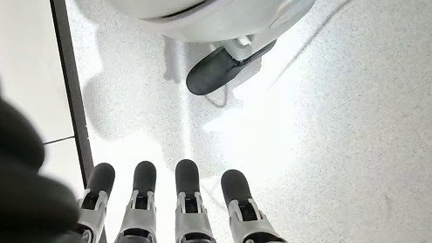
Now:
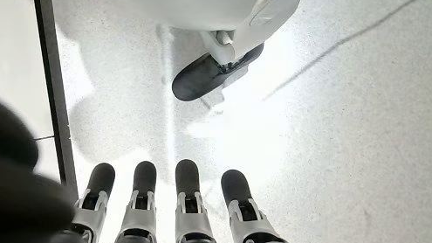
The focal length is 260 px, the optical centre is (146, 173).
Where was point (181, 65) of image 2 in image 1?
[195, 59]
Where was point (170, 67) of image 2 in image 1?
[184, 63]
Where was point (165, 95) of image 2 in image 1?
[180, 91]
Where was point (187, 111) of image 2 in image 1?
[202, 105]
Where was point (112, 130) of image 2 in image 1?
[128, 128]
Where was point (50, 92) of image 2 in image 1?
[68, 92]
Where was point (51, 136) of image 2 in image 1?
[72, 137]
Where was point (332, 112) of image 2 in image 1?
[349, 98]
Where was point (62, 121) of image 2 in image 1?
[80, 122]
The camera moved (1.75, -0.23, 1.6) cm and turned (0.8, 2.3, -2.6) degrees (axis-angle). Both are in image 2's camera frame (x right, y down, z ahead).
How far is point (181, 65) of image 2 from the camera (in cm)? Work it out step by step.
Same point in image 1: (195, 59)
Lens distortion: small
Without the rotation = (195, 59) rotated by (-0.8, -2.3, 2.6) degrees = (189, 66)
Disparity in x = 189 - 181 = 8 px, too small to triangulate
Estimated depth ≈ 52.5 cm
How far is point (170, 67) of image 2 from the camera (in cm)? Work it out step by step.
Same point in image 1: (184, 63)
Lens distortion: small
Without the rotation = (184, 63) rotated by (-0.8, -2.3, 2.6) degrees = (178, 69)
Disparity in x = 178 - 170 = 8 px, too small to triangulate
Estimated depth ≈ 53.1 cm
